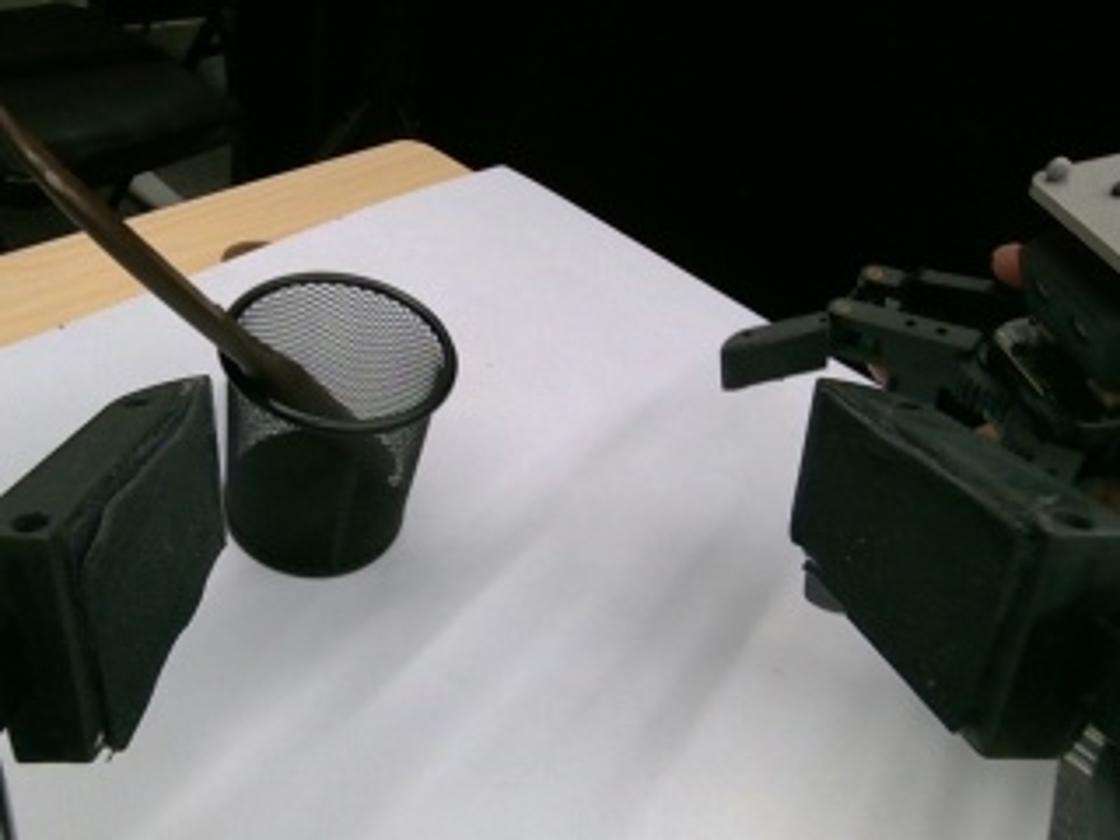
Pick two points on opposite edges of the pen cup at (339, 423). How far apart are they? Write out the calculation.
True size ≈ 12.6 cm
Edge pixels: (339, 274), (339, 572)
Apparent size = 572 - 274 = 298 px
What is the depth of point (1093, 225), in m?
0.20
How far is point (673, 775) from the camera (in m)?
0.30
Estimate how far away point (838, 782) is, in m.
0.32
